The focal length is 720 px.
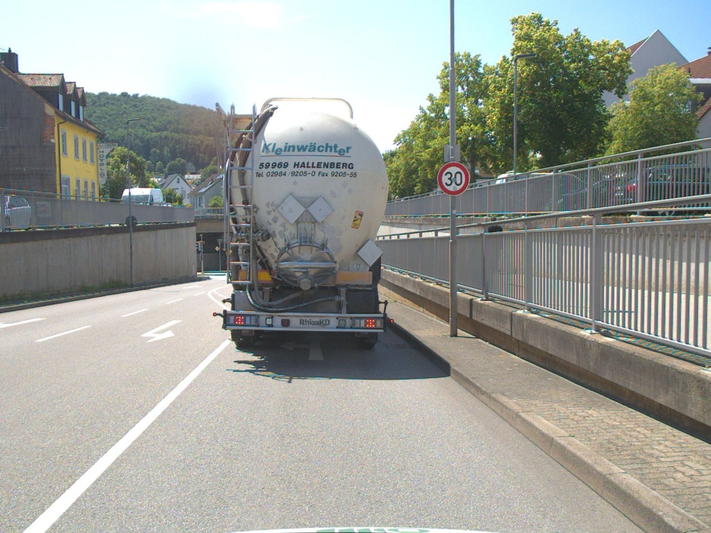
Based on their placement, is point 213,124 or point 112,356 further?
point 112,356

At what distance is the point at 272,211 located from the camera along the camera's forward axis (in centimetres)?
1012

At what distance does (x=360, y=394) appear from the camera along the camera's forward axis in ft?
27.3

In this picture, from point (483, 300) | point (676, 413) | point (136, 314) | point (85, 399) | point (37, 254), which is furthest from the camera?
point (37, 254)

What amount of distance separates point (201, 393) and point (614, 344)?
451 centimetres

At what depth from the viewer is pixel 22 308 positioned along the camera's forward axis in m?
20.9

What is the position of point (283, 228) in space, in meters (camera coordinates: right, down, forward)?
(-1.03, -0.51, 10.15)

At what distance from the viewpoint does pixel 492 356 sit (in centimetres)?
1044

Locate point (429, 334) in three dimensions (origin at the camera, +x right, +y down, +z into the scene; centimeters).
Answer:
(141, 124, 1378)

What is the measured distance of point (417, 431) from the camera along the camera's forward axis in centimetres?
654

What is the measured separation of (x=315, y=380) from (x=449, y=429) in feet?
9.88

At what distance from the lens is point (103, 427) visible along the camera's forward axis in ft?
21.1

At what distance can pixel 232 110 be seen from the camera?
10.3m

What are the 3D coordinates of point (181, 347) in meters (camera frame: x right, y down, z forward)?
(-3.10, 1.37, 12.67)

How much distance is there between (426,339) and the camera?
43.1 ft

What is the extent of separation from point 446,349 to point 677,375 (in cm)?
581

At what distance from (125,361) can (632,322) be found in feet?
23.6

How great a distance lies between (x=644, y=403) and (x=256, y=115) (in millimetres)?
6633

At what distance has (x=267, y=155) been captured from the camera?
10.1 m

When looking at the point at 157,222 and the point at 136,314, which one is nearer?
the point at 136,314

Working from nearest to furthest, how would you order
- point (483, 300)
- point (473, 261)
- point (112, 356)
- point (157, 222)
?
point (112, 356), point (483, 300), point (473, 261), point (157, 222)

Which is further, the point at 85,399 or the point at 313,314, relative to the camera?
the point at 313,314

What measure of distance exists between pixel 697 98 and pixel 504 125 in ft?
84.1
